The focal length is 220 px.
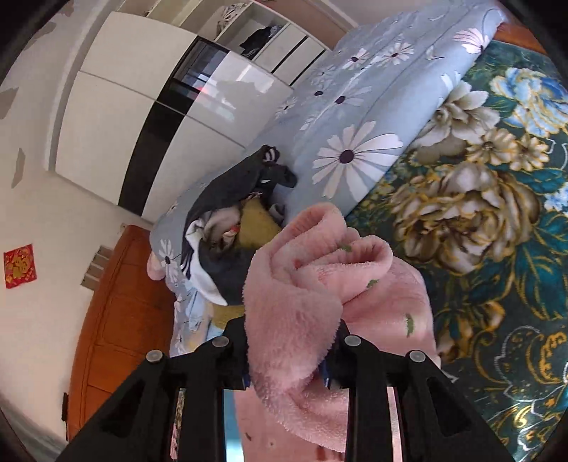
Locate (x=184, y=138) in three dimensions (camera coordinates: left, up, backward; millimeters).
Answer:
(766, 820, -1414)

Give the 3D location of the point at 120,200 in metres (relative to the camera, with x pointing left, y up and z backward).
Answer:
(1.554, 0.421, -1.621)

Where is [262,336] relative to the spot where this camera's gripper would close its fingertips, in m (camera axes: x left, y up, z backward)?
(0.009, 0.002, 0.051)

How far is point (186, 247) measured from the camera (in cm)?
53.0

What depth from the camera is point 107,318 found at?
3.104ft

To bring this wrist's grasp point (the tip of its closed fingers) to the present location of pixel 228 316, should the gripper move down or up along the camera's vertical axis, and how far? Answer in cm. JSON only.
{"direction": "down", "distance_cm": 13.7}

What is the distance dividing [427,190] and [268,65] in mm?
1552

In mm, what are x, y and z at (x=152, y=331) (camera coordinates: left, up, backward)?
(815, -540, -1101)

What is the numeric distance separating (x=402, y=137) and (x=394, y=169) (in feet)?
0.213

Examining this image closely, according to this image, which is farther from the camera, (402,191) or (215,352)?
(402,191)

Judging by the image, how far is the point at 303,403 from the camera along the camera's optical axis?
0.244 feet

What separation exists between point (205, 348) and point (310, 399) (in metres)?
0.048

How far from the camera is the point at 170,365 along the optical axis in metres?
0.064

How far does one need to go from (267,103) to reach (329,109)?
1.066m

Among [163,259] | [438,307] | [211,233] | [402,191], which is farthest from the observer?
[163,259]

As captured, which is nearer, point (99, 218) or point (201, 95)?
point (201, 95)

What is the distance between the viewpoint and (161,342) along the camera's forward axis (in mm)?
1100

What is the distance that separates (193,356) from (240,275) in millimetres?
419

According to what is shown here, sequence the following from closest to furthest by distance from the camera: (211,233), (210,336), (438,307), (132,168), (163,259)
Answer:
(438,307), (211,233), (210,336), (163,259), (132,168)

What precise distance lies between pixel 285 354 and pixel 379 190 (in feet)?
1.214

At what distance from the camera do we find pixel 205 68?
109.0 cm

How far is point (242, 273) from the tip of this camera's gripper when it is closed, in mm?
365

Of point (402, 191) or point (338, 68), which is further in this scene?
point (338, 68)

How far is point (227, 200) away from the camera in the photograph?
0.541 m

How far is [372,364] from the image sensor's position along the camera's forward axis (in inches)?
2.46

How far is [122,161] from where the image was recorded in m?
1.392

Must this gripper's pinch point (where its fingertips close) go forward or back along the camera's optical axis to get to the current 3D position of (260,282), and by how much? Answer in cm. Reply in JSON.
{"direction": "back", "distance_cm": 3.5}
